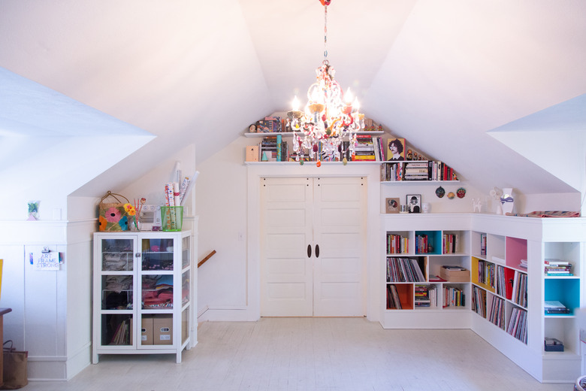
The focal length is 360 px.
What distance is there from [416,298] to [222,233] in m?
2.63

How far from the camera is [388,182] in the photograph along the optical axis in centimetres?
464

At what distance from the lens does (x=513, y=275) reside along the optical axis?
3705 millimetres

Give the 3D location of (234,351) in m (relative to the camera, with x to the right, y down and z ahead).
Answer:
(-0.61, 1.64, 3.81)

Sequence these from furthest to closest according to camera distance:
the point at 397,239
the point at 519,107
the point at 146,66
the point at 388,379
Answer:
the point at 397,239 → the point at 388,379 → the point at 519,107 → the point at 146,66

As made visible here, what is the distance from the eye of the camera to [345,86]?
385cm

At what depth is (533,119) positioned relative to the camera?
8.73ft

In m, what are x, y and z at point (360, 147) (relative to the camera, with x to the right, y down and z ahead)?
(0.87, -0.62, 4.68)

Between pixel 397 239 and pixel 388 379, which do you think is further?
pixel 397 239

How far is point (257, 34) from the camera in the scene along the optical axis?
106 inches

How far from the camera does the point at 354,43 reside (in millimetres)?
2838

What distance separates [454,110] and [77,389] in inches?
154

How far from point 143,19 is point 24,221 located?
7.57ft

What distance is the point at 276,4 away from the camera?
88.8 inches

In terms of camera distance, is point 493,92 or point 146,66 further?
point 493,92

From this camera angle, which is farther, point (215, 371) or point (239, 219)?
point (239, 219)

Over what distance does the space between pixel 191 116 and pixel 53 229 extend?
4.93ft

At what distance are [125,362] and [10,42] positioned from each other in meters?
3.11

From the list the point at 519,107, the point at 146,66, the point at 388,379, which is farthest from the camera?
the point at 388,379

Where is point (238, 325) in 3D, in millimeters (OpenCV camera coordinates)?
(-696, 1657, 4633)

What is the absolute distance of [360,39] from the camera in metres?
2.76

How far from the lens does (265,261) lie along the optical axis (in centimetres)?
495

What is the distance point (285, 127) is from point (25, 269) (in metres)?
3.16
